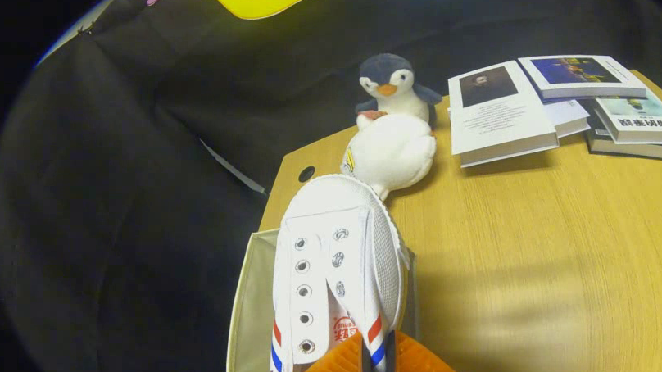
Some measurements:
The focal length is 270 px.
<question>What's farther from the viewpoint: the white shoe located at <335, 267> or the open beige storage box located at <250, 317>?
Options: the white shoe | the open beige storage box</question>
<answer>the open beige storage box</answer>
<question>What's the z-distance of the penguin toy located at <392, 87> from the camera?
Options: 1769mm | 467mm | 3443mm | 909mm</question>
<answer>467mm</answer>
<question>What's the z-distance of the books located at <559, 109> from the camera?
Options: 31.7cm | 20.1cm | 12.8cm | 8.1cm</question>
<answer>31.7cm</answer>
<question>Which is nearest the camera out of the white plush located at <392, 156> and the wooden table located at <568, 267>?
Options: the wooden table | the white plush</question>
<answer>the wooden table</answer>
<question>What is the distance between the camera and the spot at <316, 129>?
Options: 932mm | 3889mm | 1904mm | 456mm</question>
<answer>932mm</answer>
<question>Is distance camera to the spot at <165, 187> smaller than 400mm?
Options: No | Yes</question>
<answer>No</answer>
